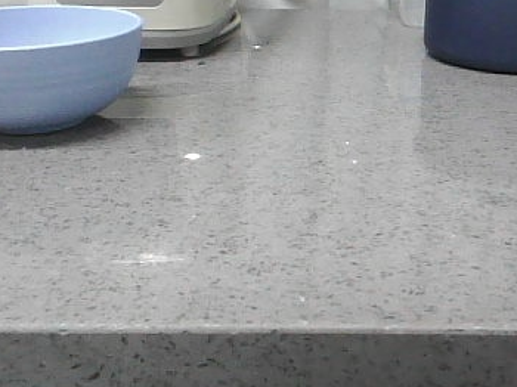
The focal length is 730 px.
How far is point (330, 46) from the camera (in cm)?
84.9
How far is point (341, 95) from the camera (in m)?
0.859
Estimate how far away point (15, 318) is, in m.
0.247
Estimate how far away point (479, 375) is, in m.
0.250
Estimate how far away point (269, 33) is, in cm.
90.9
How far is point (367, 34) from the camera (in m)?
0.836
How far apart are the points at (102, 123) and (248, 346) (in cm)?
24.3
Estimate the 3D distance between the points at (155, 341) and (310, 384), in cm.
5.5
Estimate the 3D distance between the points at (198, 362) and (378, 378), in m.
0.062
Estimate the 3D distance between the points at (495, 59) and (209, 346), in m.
0.373
